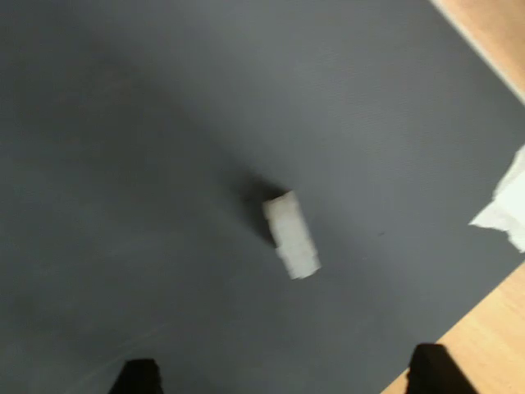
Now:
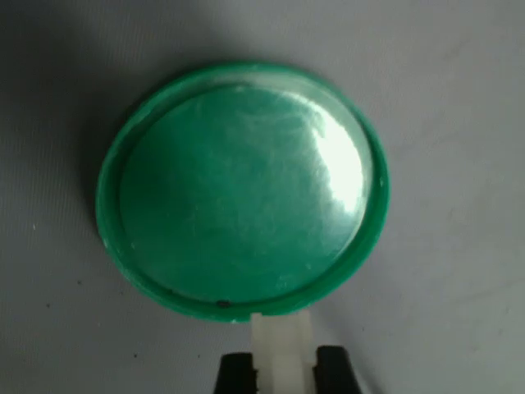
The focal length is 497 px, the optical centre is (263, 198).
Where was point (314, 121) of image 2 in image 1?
out of view
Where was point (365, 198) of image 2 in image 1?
out of view
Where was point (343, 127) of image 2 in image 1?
out of view
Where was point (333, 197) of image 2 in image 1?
out of view
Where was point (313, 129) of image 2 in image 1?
out of view
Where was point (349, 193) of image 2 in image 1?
out of view
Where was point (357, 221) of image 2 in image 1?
out of view
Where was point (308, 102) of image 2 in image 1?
out of view
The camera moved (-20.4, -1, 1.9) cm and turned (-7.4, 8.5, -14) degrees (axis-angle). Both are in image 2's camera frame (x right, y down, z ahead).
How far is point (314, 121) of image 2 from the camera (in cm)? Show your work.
Same point in image 1: out of view, so can't triangulate
Depth by eye ≈ 14.4 cm
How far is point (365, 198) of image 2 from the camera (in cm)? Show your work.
Same point in image 1: out of view, so can't triangulate
Depth by eye ≈ 15.8 cm
